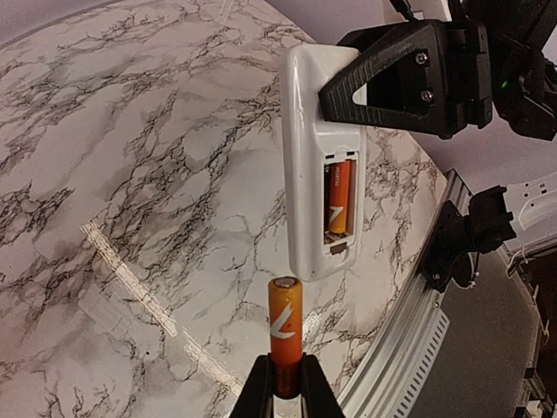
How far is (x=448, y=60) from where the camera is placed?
13.1cm

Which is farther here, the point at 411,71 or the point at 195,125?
the point at 195,125

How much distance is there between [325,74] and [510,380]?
0.73 meters

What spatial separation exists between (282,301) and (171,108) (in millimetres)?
354

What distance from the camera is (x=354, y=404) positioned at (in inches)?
12.04

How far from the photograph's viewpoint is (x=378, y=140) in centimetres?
51.1

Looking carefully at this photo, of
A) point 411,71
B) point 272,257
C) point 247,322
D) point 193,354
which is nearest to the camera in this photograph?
point 411,71

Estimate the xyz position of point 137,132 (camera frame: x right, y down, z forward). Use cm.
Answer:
(-18.1, -10.1, 32.2)

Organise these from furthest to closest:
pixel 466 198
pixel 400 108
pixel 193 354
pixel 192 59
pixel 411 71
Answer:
pixel 466 198, pixel 192 59, pixel 193 354, pixel 400 108, pixel 411 71

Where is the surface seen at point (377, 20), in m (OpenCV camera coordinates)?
(0.196, -0.409, 0.504)

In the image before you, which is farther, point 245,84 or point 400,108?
point 245,84

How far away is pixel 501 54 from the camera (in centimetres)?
15.8

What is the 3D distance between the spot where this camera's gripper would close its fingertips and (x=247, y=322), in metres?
0.22

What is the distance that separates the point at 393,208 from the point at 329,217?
1.098ft

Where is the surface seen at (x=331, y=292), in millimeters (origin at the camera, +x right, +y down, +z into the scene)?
(58, 95, 353)

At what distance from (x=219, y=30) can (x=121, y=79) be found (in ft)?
0.71

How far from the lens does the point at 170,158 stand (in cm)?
33.0

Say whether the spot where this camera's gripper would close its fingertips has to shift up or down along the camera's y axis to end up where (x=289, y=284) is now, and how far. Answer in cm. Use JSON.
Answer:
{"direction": "up", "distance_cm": 3.3}

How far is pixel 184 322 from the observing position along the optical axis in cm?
27.0

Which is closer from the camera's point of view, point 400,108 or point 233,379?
point 400,108

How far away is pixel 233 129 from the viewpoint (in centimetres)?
38.4

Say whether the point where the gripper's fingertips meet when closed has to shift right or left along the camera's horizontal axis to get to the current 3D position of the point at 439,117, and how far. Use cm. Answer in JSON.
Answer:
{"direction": "right", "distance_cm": 8.6}

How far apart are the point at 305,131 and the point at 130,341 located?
0.823 feet

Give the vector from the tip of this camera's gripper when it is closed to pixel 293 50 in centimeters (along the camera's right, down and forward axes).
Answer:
(0.3, -12.8, 2.7)

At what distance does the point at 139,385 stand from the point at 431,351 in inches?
15.85

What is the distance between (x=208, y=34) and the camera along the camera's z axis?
1.442 feet

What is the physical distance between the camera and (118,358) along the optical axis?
0.23 m
